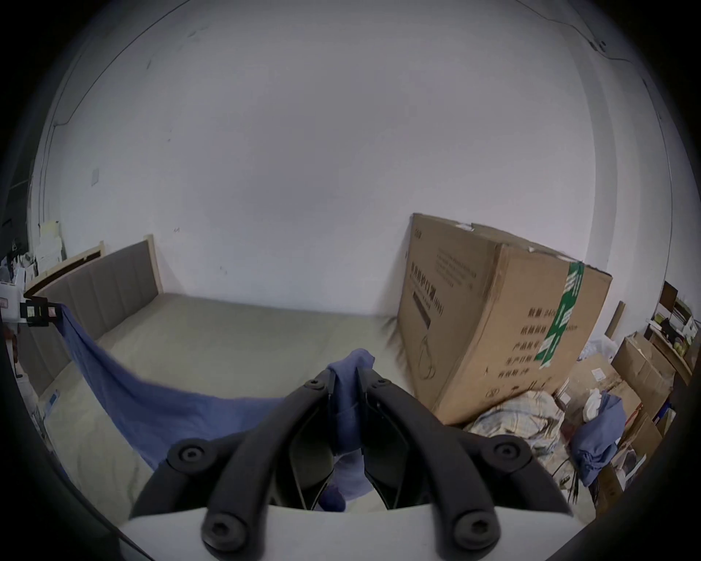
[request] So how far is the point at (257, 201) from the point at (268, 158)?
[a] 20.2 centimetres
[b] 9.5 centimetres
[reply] a
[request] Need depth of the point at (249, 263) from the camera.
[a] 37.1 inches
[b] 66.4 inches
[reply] a
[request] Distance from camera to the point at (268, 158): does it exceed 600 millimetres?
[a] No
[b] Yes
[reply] b
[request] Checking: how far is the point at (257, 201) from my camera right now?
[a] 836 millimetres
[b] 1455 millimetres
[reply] a
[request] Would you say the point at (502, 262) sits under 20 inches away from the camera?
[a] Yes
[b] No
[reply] a
